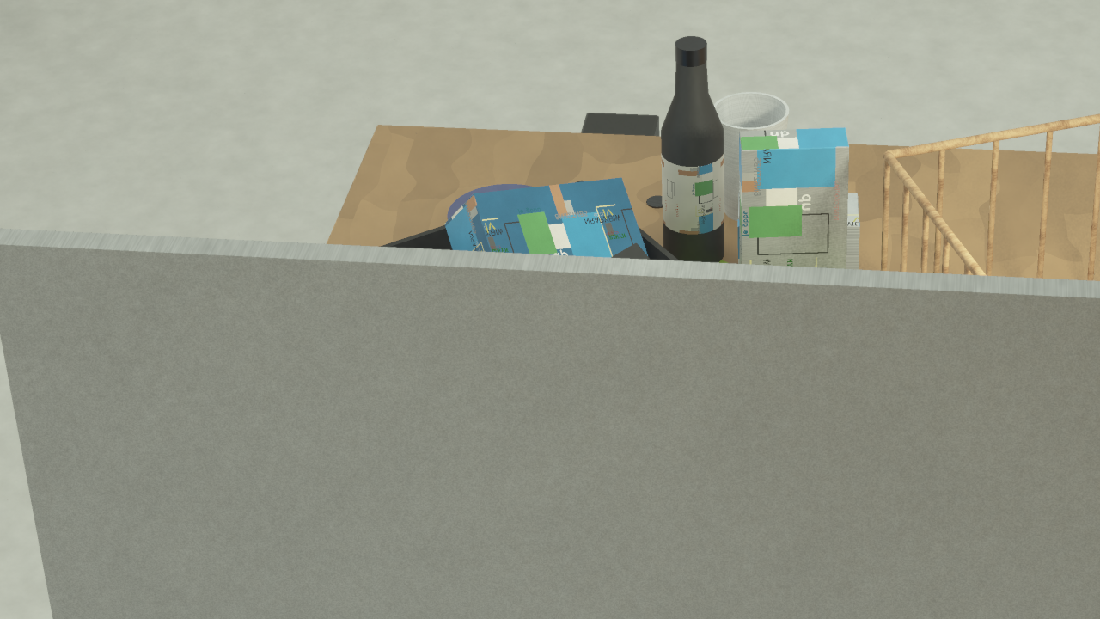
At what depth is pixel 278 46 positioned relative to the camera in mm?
5007

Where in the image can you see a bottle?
(693, 162)

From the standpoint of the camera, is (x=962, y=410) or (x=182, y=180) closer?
(x=962, y=410)

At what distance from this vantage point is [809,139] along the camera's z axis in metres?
2.40

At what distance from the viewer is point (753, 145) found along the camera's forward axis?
7.856 ft

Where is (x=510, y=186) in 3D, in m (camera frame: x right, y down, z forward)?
(-0.040, -0.125, 2.684)

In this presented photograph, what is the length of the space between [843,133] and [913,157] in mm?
358

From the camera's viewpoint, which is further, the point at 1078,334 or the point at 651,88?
the point at 651,88

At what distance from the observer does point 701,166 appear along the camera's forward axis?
2.52 metres

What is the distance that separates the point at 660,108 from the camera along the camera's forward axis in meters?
4.74

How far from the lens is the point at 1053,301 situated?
164.9 cm

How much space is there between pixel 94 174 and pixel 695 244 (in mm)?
2271

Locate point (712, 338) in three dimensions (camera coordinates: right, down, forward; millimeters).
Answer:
(105, 19, 1704)

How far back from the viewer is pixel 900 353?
1.69 m

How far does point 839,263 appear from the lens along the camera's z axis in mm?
2453

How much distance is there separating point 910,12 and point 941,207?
2.69 m

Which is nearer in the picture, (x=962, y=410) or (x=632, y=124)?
(x=962, y=410)

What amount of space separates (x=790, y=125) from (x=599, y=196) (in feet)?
7.37
